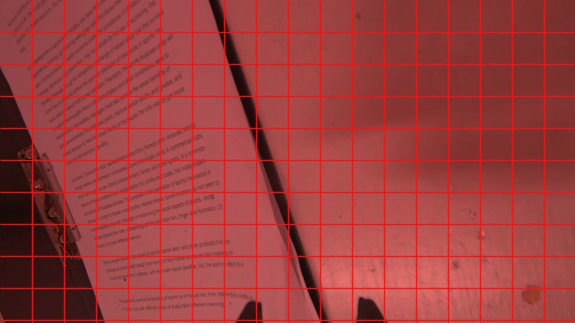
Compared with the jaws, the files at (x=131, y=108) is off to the left.
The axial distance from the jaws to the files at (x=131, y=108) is 4.8 in.
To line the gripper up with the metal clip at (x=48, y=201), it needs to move 8.9 in to the left.
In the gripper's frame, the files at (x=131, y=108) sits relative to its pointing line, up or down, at 0.8 in up.
